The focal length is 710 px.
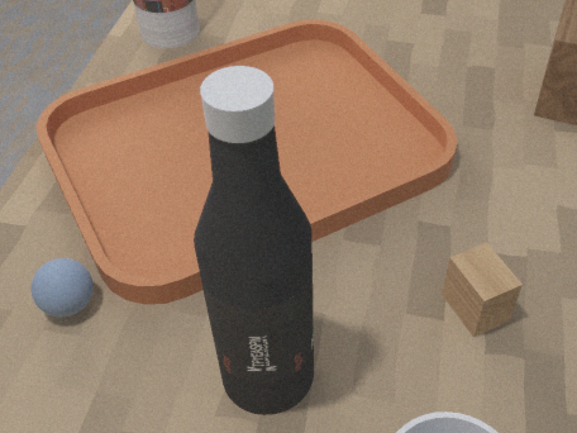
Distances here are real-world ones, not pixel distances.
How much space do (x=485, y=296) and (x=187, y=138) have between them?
29.7cm

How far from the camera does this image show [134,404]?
45.2cm

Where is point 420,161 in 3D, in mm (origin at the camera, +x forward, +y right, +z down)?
(587, 111, -46)

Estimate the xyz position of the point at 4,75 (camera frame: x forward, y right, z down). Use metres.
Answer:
(2.257, -0.886, -0.441)

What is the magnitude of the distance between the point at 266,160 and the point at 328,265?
0.738 feet

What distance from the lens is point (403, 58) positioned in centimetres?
68.9

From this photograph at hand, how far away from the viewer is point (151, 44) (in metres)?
0.714

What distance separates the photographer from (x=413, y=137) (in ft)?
1.992

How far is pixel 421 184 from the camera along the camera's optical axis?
55.7 centimetres

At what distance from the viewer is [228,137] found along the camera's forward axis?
29.3 centimetres

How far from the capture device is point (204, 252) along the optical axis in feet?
1.135

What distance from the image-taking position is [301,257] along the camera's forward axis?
34.8 cm

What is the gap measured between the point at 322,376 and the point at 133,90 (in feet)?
1.102
